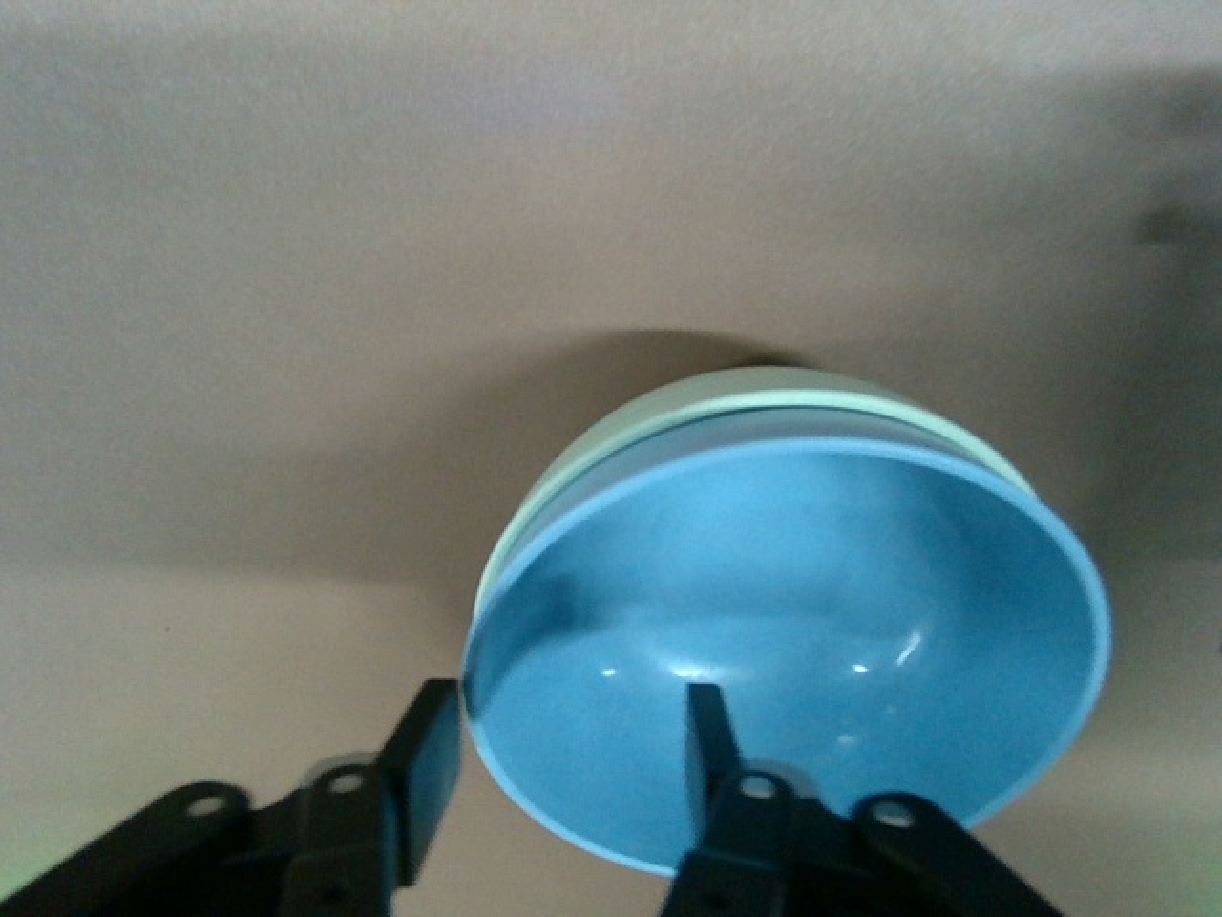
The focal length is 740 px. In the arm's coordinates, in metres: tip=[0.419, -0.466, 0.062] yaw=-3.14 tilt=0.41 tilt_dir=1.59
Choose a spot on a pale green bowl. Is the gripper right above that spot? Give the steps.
Pale green bowl: pixel (631, 430)
Spot straight below the gripper: (575, 649)
Offset right in the picture ≈ 0.015 m
Offset up in the picture ≈ 0.070 m
Picture right, in the arm's axes = (cos(yaw), sin(yaw)) = (cos(-3.14), sin(-3.14)) = (-1.000, -0.002)
Picture up, in the arm's axes = (-sin(yaw), cos(yaw)) = (0.002, -1.000)
Move = offset right × picture right + offset up × picture up = 0.015 × (-1.000, -0.002) + 0.070 × (0.002, -1.000) = (-0.015, -0.070) m
Goal = tip + move = (0.419, -0.466) + (-0.015, -0.070) = (0.404, -0.536) m
Distance to move = √((-0.015)² + (-0.070)²) = 0.072 m
Lined up (within 0.02 m)? 0.072 ≥ 0.02, so no
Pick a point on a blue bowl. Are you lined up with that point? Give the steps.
Blue bowl: pixel (802, 631)
Spot straight below the gripper: (575, 649)
Offset right in the picture ≈ 0.062 m
Offset up in the picture ≈ -0.005 m (measured parallel to the ground, though from here the point appears above the landing spot)
Picture right, in the arm's axes = (cos(yaw), sin(yaw)) = (cos(-3.14), sin(-3.14)) = (-1.000, -0.002)
Picture up, in the arm's axes = (-sin(yaw), cos(yaw)) = (0.002, -1.000)
Move = offset right × picture right + offset up × picture up = 0.062 × (-1.000, -0.002) + (-0.005) × (0.002, -1.000) = (-0.062, 0.005) m
Goal = tip + move = (0.419, -0.466) + (-0.062, 0.005) = (0.357, -0.461) m
Distance to move = √((-0.062)² + 0.005²) = 0.062 m
Lined up (within 0.02 m)? 0.062 ≥ 0.02, so no
